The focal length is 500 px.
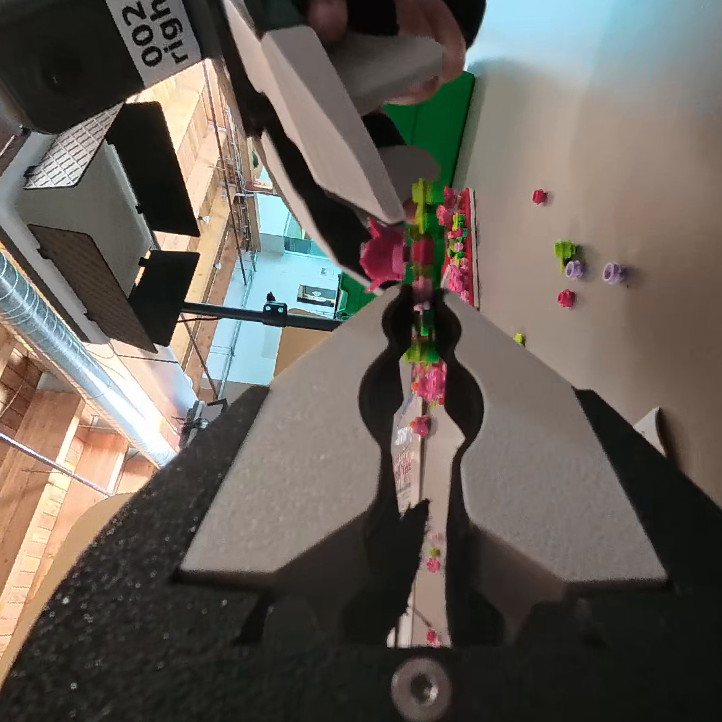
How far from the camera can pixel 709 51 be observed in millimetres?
126

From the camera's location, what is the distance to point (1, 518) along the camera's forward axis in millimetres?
4331

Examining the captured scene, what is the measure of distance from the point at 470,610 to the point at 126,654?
0.633 ft

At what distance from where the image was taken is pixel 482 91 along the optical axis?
434mm

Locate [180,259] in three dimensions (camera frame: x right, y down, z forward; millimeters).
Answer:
(-274, -164, 822)

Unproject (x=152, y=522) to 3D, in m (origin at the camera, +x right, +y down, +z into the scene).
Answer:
(-0.028, 0.022, 0.075)

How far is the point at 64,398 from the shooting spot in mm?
4785

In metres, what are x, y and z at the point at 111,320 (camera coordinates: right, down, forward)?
(-0.307, -0.055, 0.676)

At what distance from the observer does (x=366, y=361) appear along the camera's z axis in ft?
0.34

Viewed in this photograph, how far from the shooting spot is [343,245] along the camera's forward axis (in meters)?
0.17

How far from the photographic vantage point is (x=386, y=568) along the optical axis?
0.38 metres

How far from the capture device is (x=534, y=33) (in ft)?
0.97

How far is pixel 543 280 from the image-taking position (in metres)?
0.23
